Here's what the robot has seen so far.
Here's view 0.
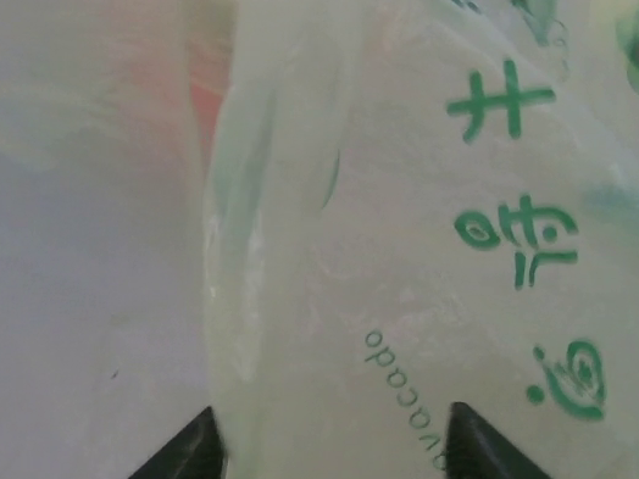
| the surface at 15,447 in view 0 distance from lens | 9 inches. |
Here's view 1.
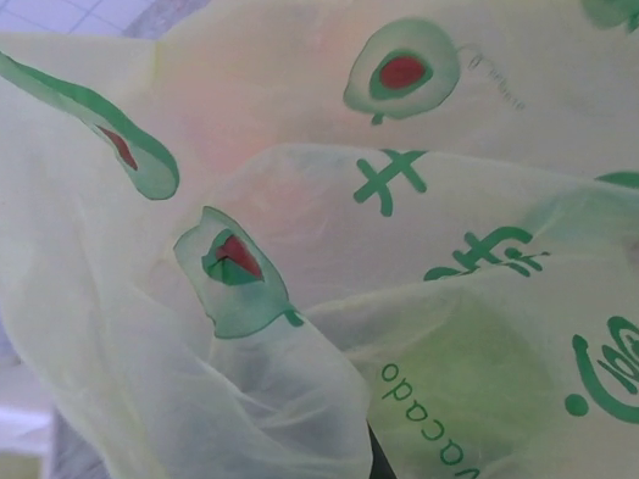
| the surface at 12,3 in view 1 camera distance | 24 inches. |
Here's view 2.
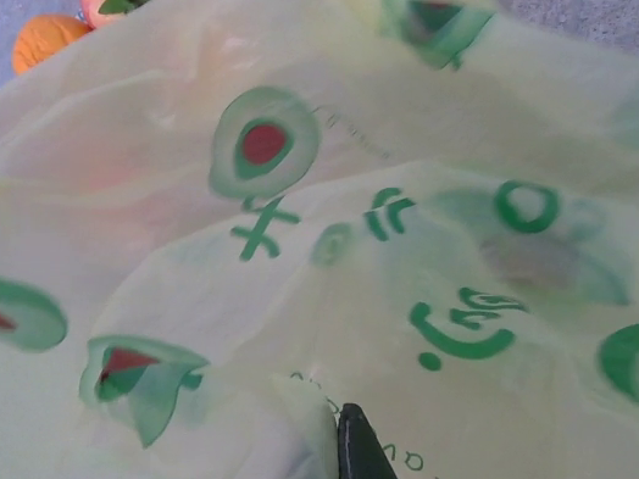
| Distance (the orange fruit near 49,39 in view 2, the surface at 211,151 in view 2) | 7 inches. |
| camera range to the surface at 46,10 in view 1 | 24 inches. |
